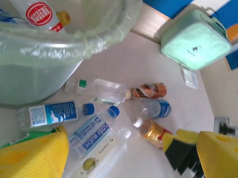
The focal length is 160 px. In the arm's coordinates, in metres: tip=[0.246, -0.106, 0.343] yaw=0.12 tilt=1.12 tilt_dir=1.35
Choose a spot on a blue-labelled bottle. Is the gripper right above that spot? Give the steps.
Blue-labelled bottle: at (53, 113)
Going straight down, the gripper lands at: (41, 168)
Offset right in the picture ≈ -0.013 m (as if seen from straight overhead; perspective puts the point's pixel right of the landing spot)
Offset up in the picture ≈ 0.099 m
Picture right, in the arm's axes = (cos(yaw), sin(yaw)) = (cos(0.12), sin(0.12)) = (0.993, 0.120)
Picture up, in the arm's axes = (-sin(yaw), cos(yaw)) = (-0.120, 0.993)
Move = offset right × picture right + offset up × picture up = -0.013 × (0.993, 0.120) + 0.099 × (-0.120, 0.993) = (-0.025, 0.097) m
New position = tip + move = (0.246, -0.106) + (-0.025, 0.097) = (0.221, -0.009) m
Distance to move = √((-0.025)² + 0.097²) = 0.100 m
Lined up (within 0.02 m)? 0.100 ≥ 0.02, so no
